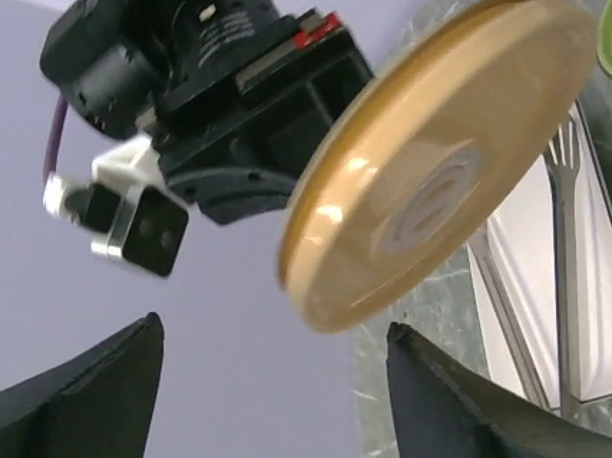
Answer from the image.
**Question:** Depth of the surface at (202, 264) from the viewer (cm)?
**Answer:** About 77.2 cm.

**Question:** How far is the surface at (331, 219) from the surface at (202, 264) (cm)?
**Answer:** About 66.5 cm.

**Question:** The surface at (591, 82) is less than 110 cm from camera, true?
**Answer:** Yes.

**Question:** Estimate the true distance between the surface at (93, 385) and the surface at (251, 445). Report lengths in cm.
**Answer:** About 64.8 cm.

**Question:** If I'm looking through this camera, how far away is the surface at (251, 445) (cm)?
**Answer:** About 69.6 cm.

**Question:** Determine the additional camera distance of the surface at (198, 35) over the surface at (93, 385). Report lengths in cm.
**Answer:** About 16.9 cm.

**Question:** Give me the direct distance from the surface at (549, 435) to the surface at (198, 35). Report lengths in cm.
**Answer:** About 24.0 cm.

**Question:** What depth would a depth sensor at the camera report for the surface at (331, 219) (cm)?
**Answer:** About 12.6 cm.

